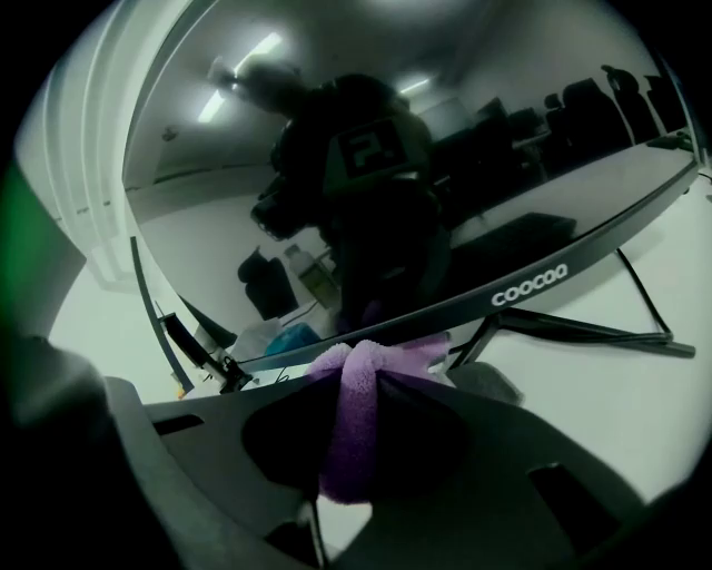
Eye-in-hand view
- How far does the spot at (248, 151) lie from the point of view of this shot? Answer in inches.
- 103.5 in
- Depth estimate for the spot at (218, 228), please. Answer in inches.
- 86.9 in
- Can you tell if the spot at (344, 370) is closer to the camera than the spot at (466, 334)? Write 1 for yes and 0 for no.
- 1
